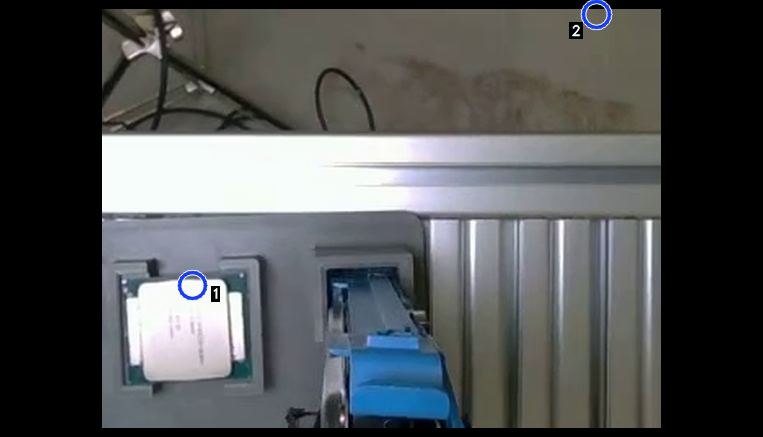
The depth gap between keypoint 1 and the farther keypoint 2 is 90 cm.
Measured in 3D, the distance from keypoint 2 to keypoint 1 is 108 cm.
